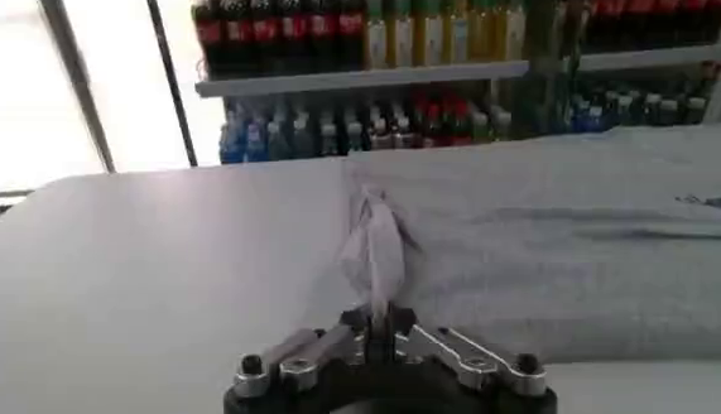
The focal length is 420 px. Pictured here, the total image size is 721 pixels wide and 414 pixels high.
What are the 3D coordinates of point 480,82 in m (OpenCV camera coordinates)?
(0.385, -0.400, 1.357)

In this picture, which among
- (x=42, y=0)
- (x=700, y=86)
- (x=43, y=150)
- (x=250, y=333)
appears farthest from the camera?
(x=43, y=150)

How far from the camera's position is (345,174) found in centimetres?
39.0

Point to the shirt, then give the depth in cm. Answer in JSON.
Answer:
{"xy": [552, 251], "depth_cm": 27.1}

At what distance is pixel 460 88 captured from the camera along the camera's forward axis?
134.1cm

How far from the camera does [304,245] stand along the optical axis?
0.960ft

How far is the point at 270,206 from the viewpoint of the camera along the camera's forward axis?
0.345 metres

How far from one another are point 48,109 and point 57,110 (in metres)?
0.037

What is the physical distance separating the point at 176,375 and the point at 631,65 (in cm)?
132.5

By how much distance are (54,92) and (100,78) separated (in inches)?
9.02

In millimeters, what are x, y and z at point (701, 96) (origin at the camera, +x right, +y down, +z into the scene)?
(995, -322, 1240)

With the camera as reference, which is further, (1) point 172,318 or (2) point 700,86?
(2) point 700,86

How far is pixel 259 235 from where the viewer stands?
30.7cm

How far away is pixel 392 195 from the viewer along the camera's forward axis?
35.1cm

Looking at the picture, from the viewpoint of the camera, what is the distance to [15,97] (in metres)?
1.732

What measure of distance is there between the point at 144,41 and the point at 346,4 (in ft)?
3.306

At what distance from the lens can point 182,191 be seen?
1.243ft

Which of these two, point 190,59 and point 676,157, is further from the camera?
point 190,59
